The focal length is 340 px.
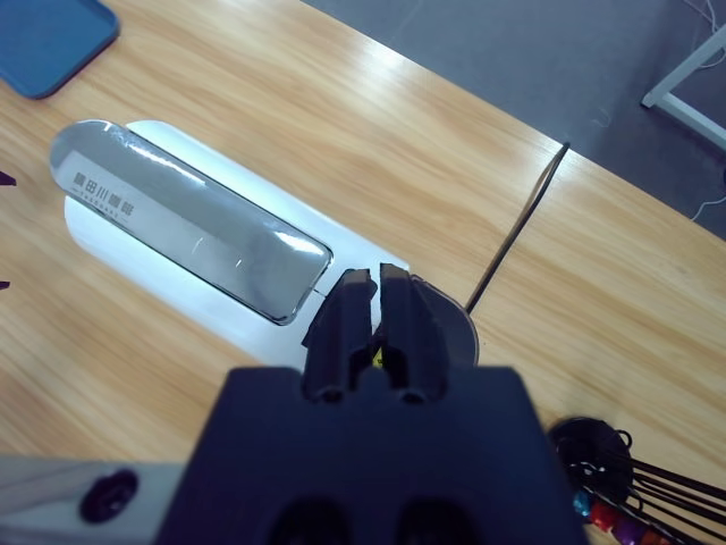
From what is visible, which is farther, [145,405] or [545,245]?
[545,245]

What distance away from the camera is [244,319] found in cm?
18.1

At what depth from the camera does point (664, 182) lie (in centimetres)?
130.7

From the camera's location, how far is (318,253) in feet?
0.602

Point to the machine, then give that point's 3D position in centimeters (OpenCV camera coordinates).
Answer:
(193, 243), at (-9.7, -2.4, 18.2)

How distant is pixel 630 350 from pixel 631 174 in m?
1.254

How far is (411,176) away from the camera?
434 millimetres

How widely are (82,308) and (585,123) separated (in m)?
1.671

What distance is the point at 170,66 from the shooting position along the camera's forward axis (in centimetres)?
44.7

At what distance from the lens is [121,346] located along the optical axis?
0.377 meters

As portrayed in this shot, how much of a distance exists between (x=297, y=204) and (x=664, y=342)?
18.48 inches

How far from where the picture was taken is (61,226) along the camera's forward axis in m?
0.400

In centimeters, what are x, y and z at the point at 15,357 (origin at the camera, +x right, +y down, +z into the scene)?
(-40.5, 7.8, 36.8)

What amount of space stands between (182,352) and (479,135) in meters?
0.457

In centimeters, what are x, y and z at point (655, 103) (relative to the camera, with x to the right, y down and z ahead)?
(117.0, -76.3, 135.9)

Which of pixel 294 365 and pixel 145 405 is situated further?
pixel 145 405

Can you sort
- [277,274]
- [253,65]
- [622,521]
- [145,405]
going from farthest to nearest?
[253,65], [145,405], [622,521], [277,274]

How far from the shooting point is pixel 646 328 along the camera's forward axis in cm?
41.2
